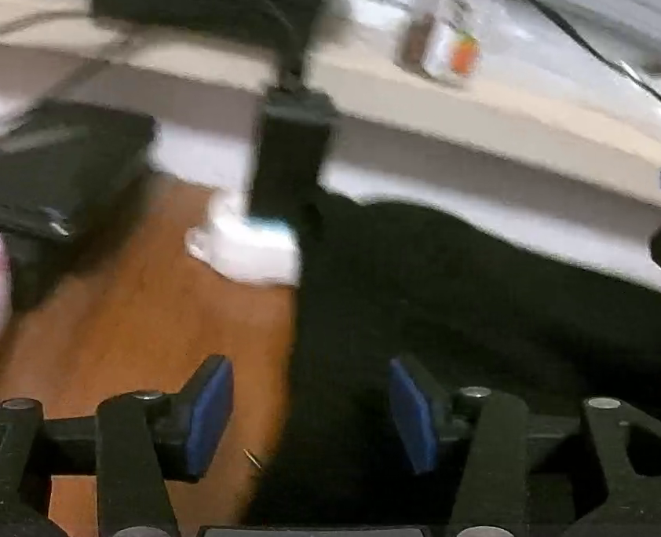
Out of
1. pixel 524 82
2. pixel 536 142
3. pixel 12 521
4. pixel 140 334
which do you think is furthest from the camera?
pixel 524 82

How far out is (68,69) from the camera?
0.319 meters

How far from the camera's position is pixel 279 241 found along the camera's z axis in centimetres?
30.4

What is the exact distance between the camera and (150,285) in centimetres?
28.4

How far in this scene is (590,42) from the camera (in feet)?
1.286

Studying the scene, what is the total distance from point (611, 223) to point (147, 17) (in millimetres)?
337

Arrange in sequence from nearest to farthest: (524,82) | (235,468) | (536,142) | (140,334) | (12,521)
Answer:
(12,521) → (235,468) → (140,334) → (536,142) → (524,82)

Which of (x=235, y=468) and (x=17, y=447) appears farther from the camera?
(x=235, y=468)

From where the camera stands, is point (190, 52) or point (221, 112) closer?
point (190, 52)

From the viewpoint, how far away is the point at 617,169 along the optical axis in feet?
1.073

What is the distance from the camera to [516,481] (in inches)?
2.95

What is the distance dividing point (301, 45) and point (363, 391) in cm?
16.9

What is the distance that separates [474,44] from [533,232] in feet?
0.503

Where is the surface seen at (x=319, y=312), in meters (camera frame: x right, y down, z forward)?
(-0.005, 0.021, 0.278)

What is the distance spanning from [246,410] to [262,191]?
0.114 metres

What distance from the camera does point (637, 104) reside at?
382mm

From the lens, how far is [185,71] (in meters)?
0.300

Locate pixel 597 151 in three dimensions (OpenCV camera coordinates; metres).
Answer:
(0.159, -0.067, 0.321)

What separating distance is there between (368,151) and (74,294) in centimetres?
20.2

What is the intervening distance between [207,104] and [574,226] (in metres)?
0.264

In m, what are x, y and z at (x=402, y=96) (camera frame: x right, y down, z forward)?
(0.039, -0.092, 0.307)

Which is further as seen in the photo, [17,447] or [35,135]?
[35,135]

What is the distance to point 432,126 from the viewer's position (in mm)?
316
